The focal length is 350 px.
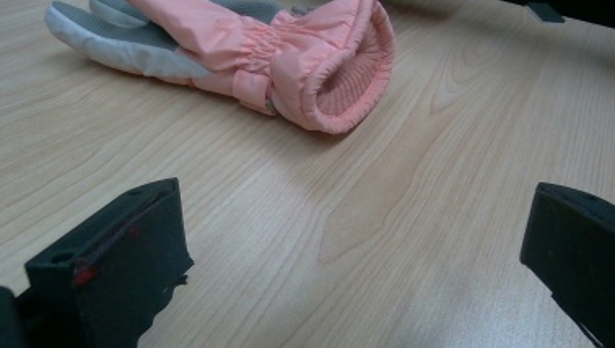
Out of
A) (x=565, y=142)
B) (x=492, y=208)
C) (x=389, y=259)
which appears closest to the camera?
(x=389, y=259)

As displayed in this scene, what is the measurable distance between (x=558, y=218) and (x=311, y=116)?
11.9cm

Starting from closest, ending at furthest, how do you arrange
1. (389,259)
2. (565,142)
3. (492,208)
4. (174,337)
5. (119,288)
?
(119,288) → (174,337) → (389,259) → (492,208) → (565,142)

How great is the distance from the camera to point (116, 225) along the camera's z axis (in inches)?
2.69

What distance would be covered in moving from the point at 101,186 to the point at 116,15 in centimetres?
12.9

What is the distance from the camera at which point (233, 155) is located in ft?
0.606

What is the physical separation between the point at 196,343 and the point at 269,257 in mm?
40

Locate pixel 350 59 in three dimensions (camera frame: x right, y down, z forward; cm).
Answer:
(2.4, -6.3, 19.6)

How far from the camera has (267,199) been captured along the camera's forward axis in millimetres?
164

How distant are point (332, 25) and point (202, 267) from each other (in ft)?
0.442

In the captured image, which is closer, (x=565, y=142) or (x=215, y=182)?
(x=215, y=182)

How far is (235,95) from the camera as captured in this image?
204mm

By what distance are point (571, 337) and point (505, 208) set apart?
0.060m

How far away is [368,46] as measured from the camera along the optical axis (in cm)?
19.9

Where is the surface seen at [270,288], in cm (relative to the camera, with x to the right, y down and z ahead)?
(-1.4, 4.3, 13.3)

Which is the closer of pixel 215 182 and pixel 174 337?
pixel 174 337

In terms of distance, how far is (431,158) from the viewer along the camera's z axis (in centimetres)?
18.7

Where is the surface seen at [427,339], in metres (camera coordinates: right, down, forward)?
(0.042, 0.058, 0.120)

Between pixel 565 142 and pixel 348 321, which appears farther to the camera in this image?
pixel 565 142

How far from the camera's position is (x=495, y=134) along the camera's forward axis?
0.671 feet

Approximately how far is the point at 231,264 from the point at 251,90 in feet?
0.319

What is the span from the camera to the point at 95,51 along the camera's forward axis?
223 millimetres

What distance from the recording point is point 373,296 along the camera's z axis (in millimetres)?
131
